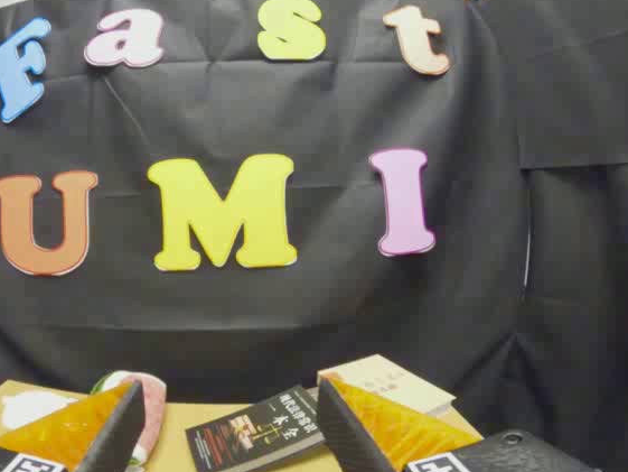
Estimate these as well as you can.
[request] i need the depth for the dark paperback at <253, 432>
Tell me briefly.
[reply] It's about 560 millimeters away.
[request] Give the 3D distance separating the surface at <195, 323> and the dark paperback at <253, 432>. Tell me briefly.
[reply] About 390 millimeters.
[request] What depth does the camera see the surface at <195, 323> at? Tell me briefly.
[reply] About 855 millimeters.
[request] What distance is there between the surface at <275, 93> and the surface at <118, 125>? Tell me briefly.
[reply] Close to 447 millimeters.
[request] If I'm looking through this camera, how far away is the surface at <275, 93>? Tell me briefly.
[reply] Estimated at 910 millimeters.
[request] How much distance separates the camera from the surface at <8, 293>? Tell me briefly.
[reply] Close to 746 millimeters.
